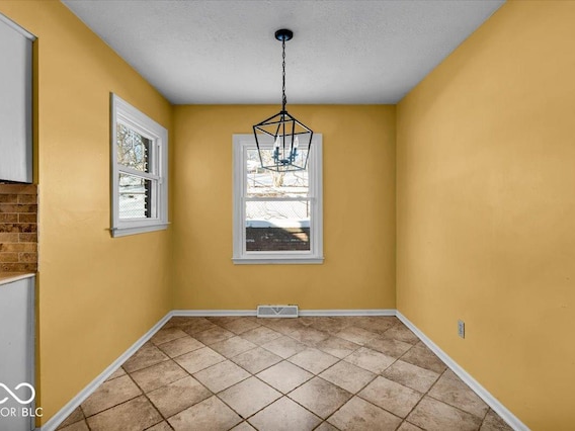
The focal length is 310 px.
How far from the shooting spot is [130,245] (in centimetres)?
281

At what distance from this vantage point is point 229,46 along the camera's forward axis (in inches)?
96.7

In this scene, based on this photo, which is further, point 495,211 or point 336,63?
point 336,63

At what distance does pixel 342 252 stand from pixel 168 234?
2.14 meters

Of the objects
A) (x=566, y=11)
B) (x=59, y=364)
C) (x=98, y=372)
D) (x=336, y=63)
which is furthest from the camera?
(x=336, y=63)

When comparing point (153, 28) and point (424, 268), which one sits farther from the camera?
point (424, 268)

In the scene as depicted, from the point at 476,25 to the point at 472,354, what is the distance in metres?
2.40

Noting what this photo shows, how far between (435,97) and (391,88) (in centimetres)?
61

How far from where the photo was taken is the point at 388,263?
3.88 metres

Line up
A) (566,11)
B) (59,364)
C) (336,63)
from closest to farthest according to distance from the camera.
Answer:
(566,11), (59,364), (336,63)

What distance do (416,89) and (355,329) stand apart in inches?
105

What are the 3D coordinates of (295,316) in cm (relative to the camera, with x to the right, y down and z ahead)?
(9, 123, 377)

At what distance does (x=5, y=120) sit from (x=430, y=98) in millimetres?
3193

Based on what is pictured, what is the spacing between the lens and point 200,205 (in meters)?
3.84

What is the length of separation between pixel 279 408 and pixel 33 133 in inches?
89.4

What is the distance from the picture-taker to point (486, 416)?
6.48ft

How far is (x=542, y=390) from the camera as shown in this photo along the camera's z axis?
5.58 feet

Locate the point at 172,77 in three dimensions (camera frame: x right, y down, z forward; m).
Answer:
(-1.13, -1.35, 3.03)

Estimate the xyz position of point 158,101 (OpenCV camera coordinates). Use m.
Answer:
(-1.41, -1.25, 3.38)

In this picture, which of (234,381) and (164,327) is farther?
(164,327)

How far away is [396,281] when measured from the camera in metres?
3.86

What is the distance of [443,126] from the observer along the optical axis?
8.89 feet

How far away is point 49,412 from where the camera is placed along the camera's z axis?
184 centimetres
